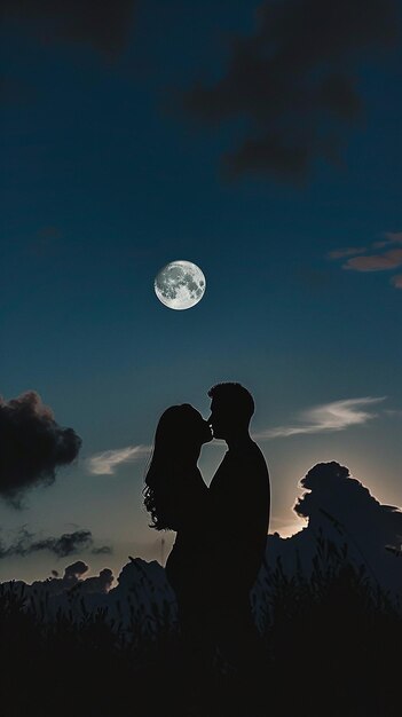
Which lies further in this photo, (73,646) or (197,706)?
(73,646)

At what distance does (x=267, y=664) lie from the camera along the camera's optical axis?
7273 mm

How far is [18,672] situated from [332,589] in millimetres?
2968

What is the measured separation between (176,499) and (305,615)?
162 cm

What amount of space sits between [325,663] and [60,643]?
2.80 m

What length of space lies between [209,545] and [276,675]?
1178 mm

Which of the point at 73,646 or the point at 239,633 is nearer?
the point at 239,633

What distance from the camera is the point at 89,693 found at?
790cm

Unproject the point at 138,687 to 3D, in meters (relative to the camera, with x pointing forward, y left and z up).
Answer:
(7.80, 0.55, -2.88)

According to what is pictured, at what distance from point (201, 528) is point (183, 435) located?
0.78m

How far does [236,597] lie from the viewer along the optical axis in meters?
7.27

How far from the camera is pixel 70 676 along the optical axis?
26.8ft

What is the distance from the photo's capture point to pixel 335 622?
770cm

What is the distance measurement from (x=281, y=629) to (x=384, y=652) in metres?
0.94

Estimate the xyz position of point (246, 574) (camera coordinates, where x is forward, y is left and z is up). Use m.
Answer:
(7.35, -0.38, -1.78)

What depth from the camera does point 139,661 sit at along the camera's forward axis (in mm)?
8211

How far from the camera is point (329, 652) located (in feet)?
24.3

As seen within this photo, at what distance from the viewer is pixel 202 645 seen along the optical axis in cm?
743

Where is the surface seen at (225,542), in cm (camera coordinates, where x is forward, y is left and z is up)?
(738, -20, -152)

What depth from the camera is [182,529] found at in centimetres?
747
